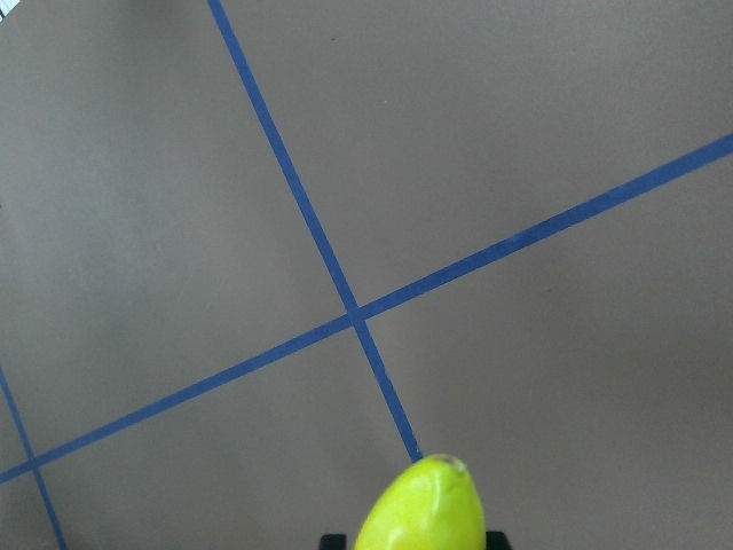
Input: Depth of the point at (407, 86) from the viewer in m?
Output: The point at (407, 86) lies at roughly 0.361 metres from the camera.
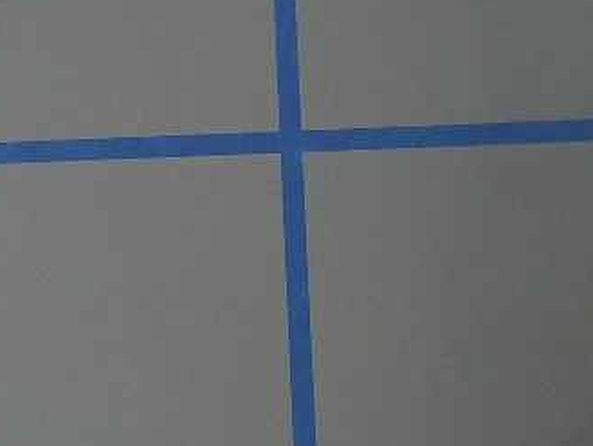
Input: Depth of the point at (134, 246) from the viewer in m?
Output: The point at (134, 246) lies at roughly 0.372 metres from the camera.
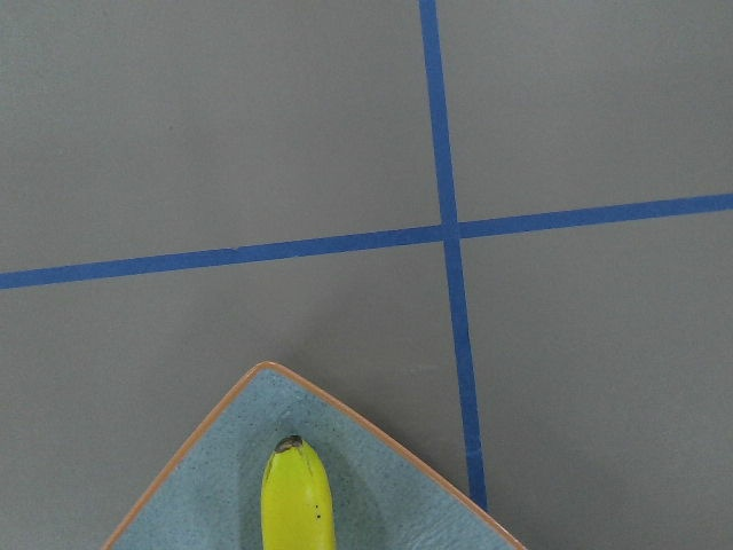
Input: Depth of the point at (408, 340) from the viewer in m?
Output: The point at (408, 340) lies at roughly 0.333 metres from the camera.
